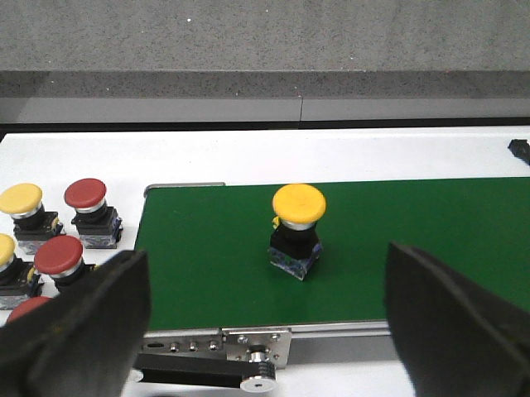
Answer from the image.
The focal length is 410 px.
Picture this frame reflected across its vertical center line. On which side of the red button near (x=85, y=193), left or right, does the yellow button near (x=299, y=203) land? Format: JSON

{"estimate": "left"}

Of the two ends of the x-interval covering the yellow button near (x=299, y=203) and the red button near (x=85, y=193), which, left or right, is set by the red button near (x=85, y=193)? Format: JSON

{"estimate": "left"}

